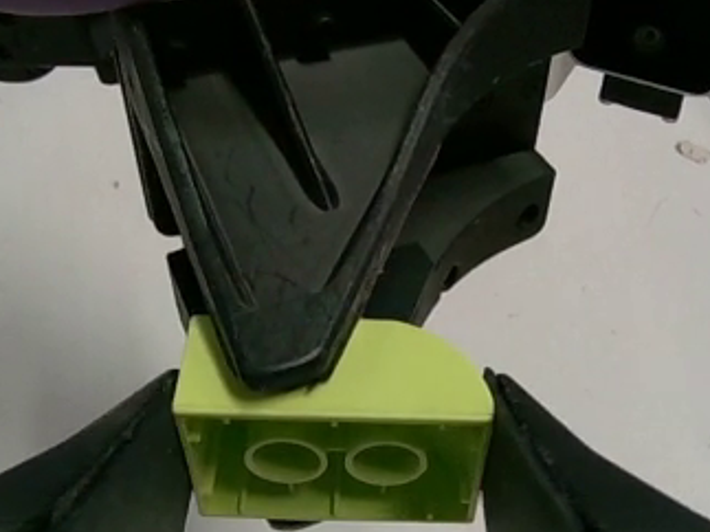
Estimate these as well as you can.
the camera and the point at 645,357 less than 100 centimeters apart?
Yes.
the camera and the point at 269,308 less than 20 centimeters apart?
Yes.
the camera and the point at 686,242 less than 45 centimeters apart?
No.
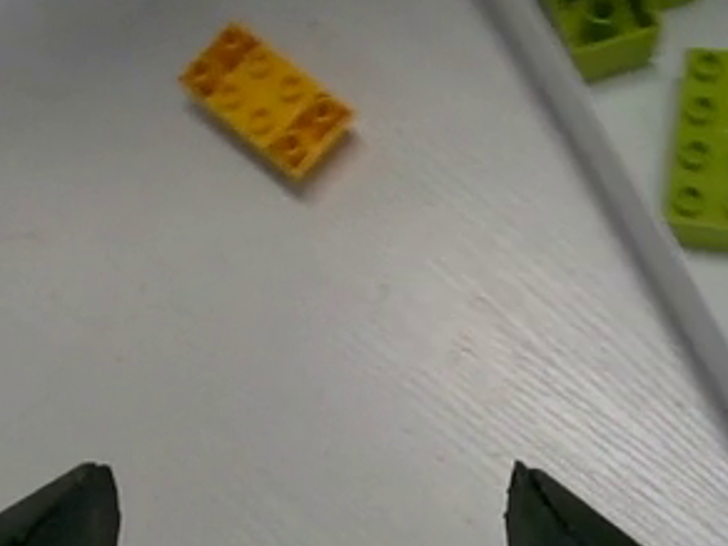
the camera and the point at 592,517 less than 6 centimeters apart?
No.
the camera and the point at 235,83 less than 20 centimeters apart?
No.
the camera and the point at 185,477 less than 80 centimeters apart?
Yes.
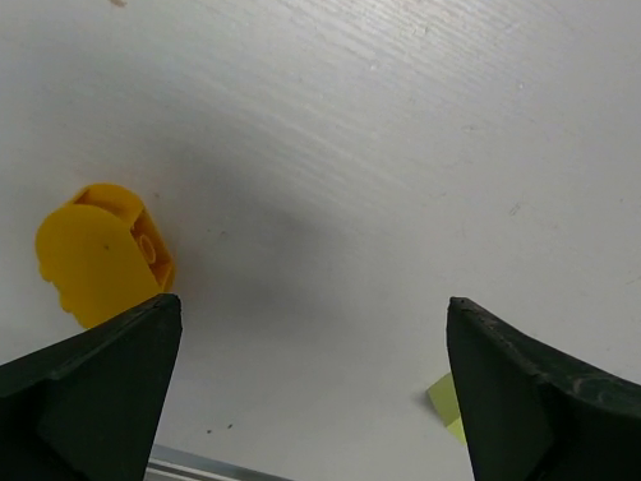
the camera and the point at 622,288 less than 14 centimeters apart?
No.
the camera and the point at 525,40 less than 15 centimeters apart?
No.
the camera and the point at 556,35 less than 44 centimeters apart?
Yes.
